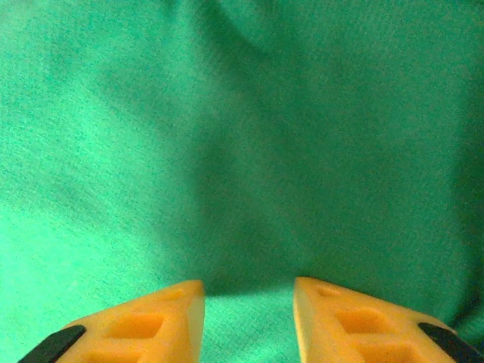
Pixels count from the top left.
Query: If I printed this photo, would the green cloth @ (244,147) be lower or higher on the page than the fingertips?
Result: Higher.
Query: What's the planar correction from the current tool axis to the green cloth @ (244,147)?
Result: Left by 0.1 centimetres; up by 4.3 centimetres.
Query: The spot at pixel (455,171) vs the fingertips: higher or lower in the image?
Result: Higher.
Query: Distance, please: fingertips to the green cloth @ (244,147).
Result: ~4.6 centimetres.
